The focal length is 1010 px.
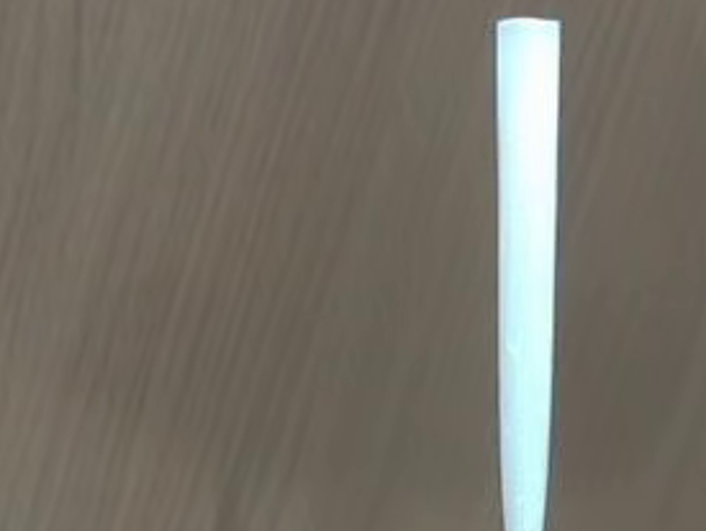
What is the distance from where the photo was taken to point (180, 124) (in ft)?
0.923

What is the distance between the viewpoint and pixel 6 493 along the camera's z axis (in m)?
0.273

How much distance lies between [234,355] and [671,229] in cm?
22.0

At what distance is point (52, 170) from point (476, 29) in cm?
14.6

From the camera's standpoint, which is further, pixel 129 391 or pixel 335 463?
pixel 335 463

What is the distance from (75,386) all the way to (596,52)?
0.726 ft

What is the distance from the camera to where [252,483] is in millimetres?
327

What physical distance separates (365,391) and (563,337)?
10.2cm

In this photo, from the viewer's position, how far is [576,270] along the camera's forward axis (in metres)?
0.402

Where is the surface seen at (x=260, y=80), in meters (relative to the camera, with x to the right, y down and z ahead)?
(-0.025, -0.051, 0.293)

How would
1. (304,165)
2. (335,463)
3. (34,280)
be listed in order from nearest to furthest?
1. (34,280)
2. (304,165)
3. (335,463)

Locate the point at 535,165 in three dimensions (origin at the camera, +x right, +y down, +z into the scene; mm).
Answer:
(29, -16, 159)

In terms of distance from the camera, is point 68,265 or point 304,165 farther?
point 304,165

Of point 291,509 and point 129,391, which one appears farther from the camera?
point 291,509

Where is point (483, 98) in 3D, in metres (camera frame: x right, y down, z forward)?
(0.045, -0.056, 0.347)

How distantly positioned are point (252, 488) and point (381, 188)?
105 millimetres

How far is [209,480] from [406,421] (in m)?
0.082

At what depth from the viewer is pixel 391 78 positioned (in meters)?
0.322

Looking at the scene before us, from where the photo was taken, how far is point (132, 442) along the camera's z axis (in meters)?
0.294

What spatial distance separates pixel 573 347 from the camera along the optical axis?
0.416m

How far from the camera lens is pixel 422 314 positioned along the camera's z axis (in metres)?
0.357

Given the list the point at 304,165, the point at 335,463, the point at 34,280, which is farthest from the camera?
the point at 335,463

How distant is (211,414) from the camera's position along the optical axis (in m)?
0.310
